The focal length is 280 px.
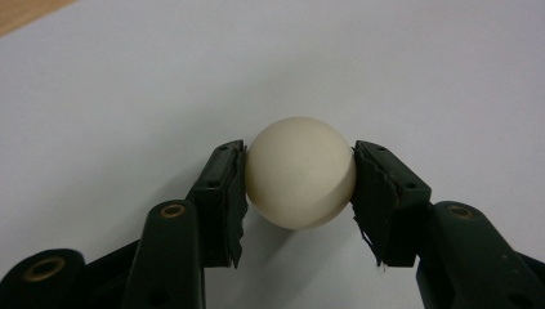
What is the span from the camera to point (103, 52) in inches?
6.15

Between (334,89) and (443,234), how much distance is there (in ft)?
0.372

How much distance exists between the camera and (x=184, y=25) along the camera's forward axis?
168 millimetres

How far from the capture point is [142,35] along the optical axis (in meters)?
0.162

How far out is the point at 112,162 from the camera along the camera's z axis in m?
0.133

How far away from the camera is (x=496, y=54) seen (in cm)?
17.9

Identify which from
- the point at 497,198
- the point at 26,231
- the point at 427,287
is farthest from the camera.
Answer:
the point at 497,198

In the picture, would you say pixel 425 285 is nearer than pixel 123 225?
Yes

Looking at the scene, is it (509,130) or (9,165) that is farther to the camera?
(509,130)

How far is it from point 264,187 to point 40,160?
117mm

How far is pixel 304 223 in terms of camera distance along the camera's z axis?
8.6cm

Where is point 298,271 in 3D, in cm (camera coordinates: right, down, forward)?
(1.1, 5.1, 12.2)

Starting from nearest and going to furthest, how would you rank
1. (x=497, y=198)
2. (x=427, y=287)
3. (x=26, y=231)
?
(x=427, y=287), (x=26, y=231), (x=497, y=198)

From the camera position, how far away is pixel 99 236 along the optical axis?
4.75 inches

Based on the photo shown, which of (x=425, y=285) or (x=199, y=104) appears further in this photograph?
(x=199, y=104)

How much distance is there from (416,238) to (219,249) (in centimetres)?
5.2

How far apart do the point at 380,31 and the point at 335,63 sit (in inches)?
1.67

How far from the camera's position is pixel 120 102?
14.5 cm

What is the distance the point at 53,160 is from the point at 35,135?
1.7 centimetres

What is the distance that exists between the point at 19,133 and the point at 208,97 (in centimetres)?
9.2

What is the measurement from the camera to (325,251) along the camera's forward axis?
12.6cm

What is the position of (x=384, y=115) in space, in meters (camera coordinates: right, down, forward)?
(0.062, -0.022, 0.155)

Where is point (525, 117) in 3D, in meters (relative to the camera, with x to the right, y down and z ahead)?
(0.148, -0.021, 0.162)
